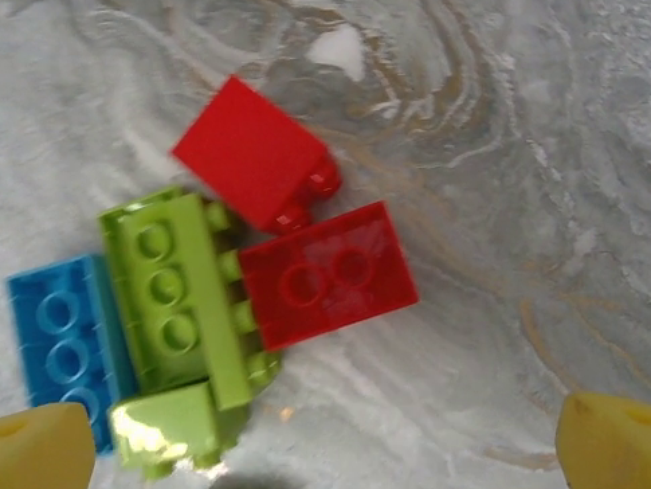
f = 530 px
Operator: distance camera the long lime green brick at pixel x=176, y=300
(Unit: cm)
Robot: 17.4 centimetres
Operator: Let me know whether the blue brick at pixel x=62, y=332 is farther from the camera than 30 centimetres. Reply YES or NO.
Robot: NO
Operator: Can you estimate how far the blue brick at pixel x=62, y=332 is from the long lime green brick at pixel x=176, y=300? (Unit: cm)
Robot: 3.9 centimetres
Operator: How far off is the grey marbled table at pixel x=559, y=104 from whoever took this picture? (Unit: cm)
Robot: 17.3 centimetres
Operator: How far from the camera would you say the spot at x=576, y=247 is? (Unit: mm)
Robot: 170 millimetres
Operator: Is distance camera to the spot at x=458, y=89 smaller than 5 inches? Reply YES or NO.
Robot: NO
